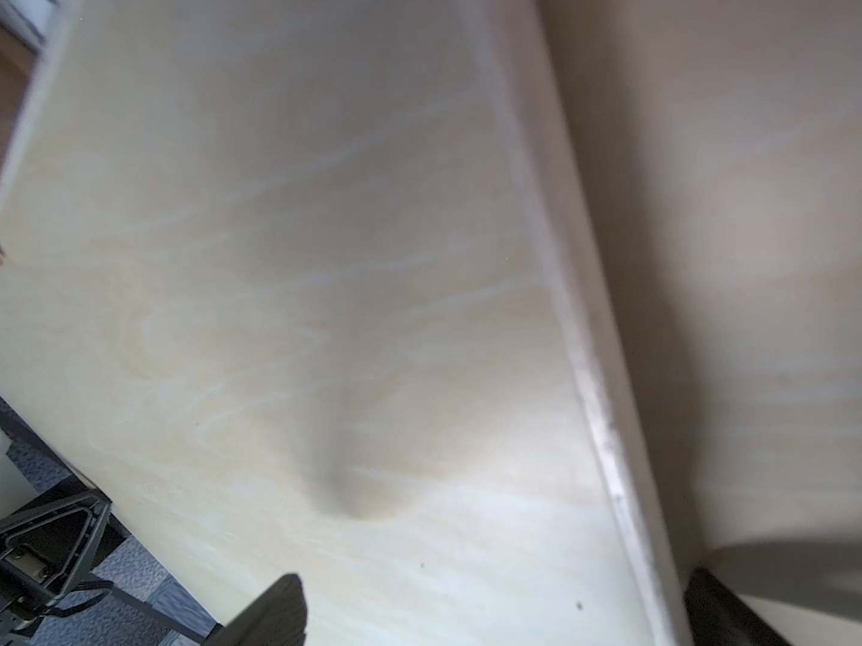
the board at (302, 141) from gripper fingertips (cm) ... 9.3
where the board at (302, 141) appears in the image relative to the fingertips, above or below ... above
